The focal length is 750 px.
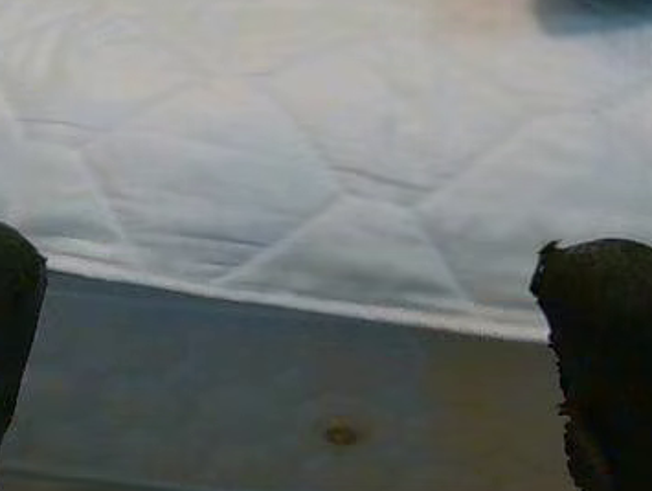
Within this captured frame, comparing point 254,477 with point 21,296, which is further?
point 254,477

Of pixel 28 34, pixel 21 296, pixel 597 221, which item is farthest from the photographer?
pixel 28 34

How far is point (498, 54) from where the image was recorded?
1.388ft

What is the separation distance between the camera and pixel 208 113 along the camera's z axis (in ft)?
1.316

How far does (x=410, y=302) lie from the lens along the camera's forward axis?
381mm

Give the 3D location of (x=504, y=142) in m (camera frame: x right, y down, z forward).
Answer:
(0.088, -0.052, 0.387)

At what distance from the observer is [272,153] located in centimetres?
38.8

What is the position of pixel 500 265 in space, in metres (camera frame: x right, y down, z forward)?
(0.082, 0.010, 0.374)

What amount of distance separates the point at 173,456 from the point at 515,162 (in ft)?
0.949

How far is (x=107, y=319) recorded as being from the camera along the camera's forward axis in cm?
41.0

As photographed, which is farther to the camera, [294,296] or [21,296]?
[294,296]

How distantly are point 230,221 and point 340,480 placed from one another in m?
0.212

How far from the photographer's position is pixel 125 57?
1.415 ft

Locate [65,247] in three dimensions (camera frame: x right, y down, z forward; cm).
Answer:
(-13.7, 0.1, 38.2)

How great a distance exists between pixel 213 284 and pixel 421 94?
14.9cm

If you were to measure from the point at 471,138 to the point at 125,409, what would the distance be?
0.264 meters

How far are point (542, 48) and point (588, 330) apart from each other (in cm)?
36.2

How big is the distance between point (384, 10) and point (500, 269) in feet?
0.601

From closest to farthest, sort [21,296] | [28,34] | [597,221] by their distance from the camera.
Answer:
[21,296] → [597,221] → [28,34]

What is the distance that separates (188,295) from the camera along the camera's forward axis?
392mm

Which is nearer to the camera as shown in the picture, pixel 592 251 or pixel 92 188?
pixel 592 251

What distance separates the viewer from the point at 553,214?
0.373 meters

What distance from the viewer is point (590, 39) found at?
1.404ft
